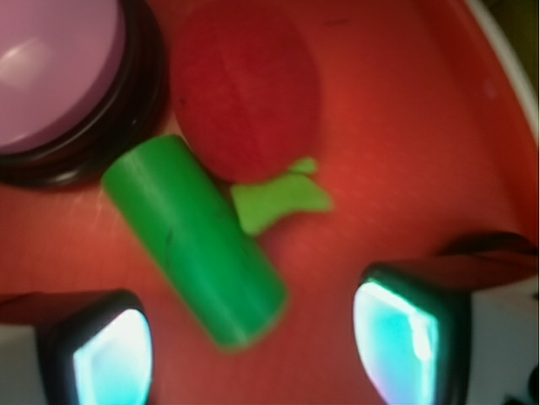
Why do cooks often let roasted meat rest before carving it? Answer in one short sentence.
Resting helps the meat keep its juices when it is cut.
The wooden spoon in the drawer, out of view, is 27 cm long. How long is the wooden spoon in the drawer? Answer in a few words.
27 cm long
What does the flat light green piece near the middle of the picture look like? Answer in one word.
Leaf
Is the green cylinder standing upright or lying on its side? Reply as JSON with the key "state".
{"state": "lying on its side"}
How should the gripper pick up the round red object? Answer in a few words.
Gently, by its round sides
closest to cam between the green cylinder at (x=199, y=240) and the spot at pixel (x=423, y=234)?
It's the green cylinder at (x=199, y=240).
